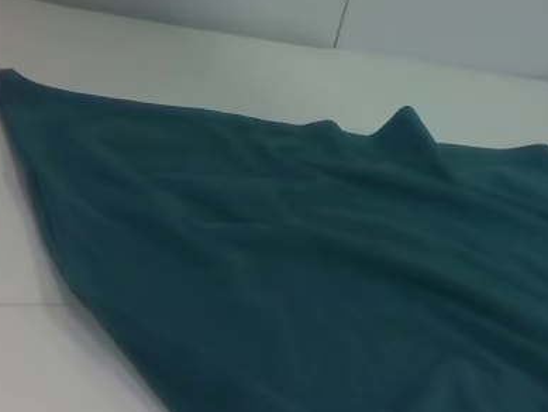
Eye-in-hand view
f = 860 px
Please determine how far apart the surface at <45, 233> and the shirt located at <379, 285> are. Use millimeters. Return JSON. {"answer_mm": 176}
How far away does the shirt located at <379, 285> sit from the point where this was shot (millimeters)? Return JSON. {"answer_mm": 462}
I'd like the distance from the camera to the surface at <17, 164>. Use millimeters. Return JSON. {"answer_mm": 504}
